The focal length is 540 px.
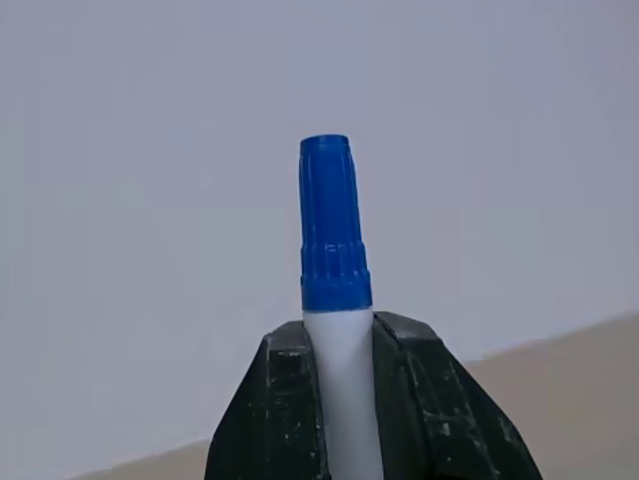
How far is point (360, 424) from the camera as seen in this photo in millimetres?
85

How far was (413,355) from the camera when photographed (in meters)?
0.07

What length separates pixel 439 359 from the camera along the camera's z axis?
75 mm

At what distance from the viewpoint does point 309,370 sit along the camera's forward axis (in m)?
0.07

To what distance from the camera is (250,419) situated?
6.6cm

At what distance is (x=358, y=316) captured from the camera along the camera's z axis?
0.09 metres

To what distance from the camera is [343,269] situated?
9.1 centimetres

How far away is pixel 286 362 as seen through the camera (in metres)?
0.07

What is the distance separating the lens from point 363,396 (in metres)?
0.09
